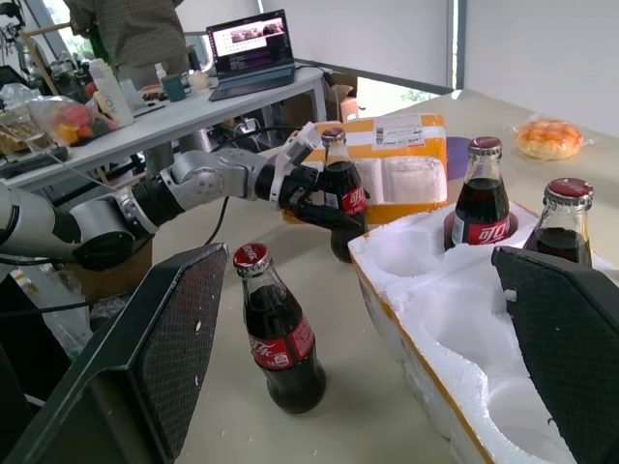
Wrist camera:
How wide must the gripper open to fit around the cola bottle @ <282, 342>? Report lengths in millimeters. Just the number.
47
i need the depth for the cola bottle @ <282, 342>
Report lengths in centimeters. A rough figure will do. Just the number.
30
